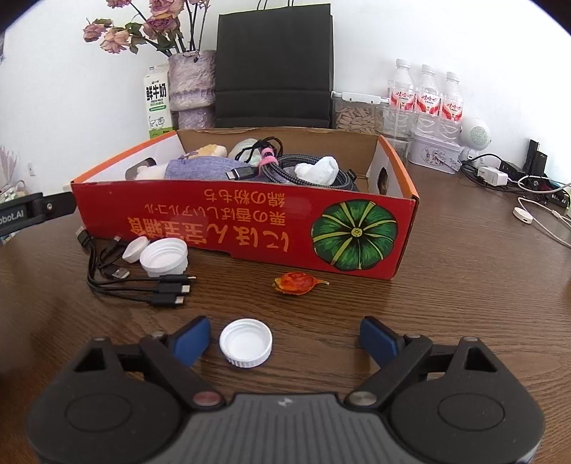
### Does the gap between the lens and the spot at (362, 348) exceed 7 cm?
yes

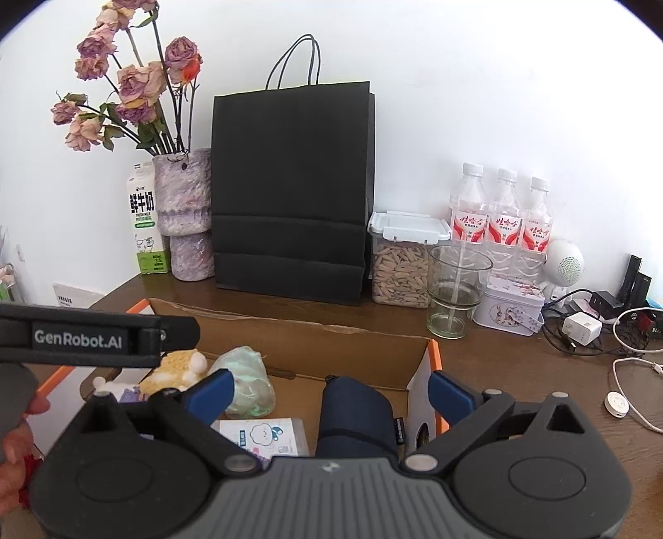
### Does the gap between the lens and the spot at (561, 295) exceed 20 cm?
yes

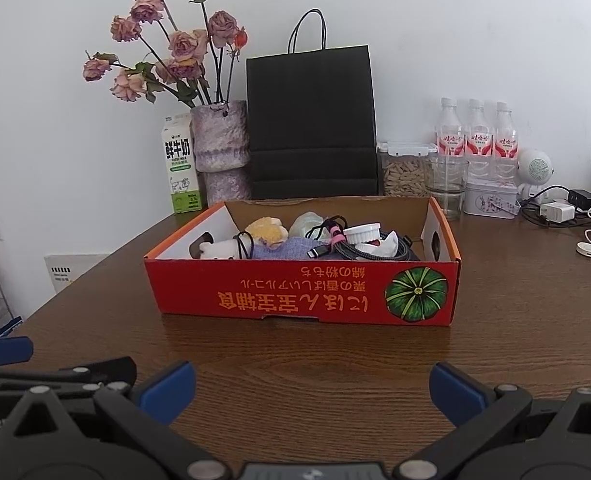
### Does the gap between the lens and the spot at (126, 339) exceed 30 cm?
yes

